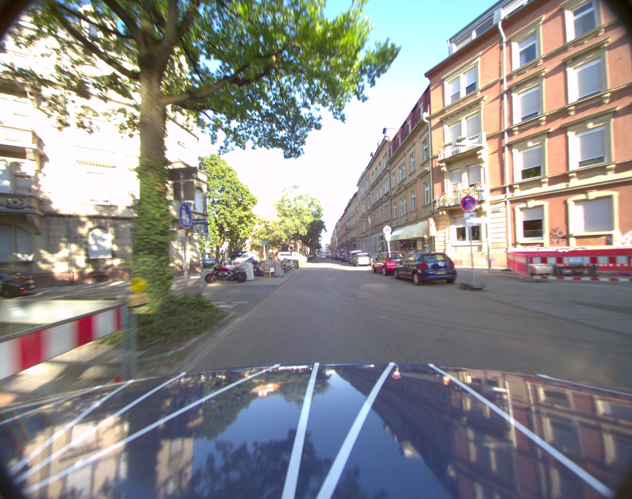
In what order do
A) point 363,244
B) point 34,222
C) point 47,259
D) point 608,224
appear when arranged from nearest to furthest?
point 608,224
point 34,222
point 47,259
point 363,244

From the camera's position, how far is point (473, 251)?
15.4 meters

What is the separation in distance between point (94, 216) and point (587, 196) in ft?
94.2

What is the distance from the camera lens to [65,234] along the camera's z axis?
548 inches

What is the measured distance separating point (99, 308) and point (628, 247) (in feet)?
64.9

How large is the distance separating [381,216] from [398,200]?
7242 millimetres

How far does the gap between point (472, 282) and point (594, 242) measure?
6749 mm

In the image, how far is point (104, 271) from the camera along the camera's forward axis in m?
15.0

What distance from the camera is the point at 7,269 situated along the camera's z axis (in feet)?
41.5

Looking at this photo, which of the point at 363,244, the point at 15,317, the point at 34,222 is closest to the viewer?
the point at 15,317

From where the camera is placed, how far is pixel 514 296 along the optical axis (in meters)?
7.31

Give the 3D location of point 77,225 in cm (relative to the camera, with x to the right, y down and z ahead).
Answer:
(-1544, -170, 1429)

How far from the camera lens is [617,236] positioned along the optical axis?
10.6 metres

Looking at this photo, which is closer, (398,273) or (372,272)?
(398,273)

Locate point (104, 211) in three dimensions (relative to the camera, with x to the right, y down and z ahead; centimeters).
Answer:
(-1441, -275, 1503)

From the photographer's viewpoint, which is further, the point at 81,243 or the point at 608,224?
the point at 81,243

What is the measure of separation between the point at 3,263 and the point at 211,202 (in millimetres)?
21375

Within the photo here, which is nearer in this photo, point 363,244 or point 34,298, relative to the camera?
point 34,298

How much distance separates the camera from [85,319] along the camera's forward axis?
98.3 inches

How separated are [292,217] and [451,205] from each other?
29933 millimetres

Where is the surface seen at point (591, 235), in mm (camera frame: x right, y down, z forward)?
(13959, -857, 11305)

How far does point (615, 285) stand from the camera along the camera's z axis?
7479 mm

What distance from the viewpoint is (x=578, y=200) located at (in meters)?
11.5
